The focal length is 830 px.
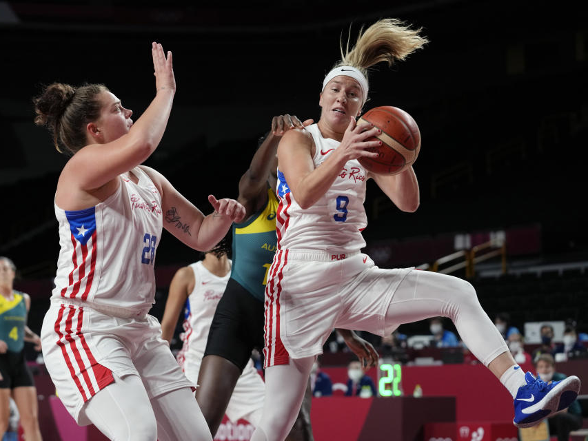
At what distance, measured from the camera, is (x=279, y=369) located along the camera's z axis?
4.08 m

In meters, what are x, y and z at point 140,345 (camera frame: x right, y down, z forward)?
(-0.65, 0.53, 3.53)

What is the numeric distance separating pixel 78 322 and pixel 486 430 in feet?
16.0

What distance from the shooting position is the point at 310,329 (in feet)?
13.3

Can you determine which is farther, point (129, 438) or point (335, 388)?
point (335, 388)

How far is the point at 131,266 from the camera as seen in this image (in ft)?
11.4

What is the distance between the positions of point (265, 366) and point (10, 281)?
575cm

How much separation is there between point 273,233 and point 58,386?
2001 millimetres

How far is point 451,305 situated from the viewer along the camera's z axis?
391cm

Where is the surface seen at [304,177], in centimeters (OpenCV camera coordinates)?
(5, -20, 386)

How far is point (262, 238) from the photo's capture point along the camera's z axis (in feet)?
16.7

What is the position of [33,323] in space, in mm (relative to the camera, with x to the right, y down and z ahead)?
(-6117, 2419, 19528)

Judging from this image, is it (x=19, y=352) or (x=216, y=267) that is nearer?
(x=216, y=267)

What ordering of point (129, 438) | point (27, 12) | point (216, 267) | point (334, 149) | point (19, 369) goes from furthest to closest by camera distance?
point (27, 12) → point (19, 369) → point (216, 267) → point (334, 149) → point (129, 438)

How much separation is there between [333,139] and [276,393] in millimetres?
1310

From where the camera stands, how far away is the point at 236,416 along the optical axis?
614 cm

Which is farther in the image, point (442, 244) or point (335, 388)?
point (442, 244)

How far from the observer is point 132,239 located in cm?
346

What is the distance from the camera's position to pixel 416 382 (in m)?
10.7

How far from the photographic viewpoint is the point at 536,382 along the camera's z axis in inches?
142

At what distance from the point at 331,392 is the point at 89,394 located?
25.2 ft

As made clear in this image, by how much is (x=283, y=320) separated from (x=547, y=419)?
5321mm

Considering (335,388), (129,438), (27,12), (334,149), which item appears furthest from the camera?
(27,12)
